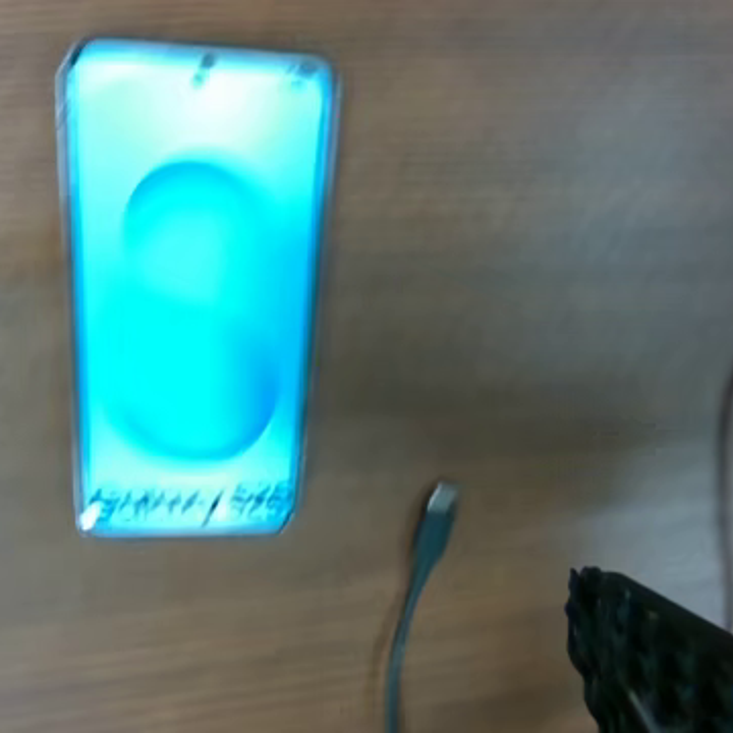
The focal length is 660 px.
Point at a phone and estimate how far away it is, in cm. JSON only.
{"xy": [196, 123], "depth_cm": 17.4}
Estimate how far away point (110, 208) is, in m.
0.180
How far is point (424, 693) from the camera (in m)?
0.279
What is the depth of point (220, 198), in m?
0.182
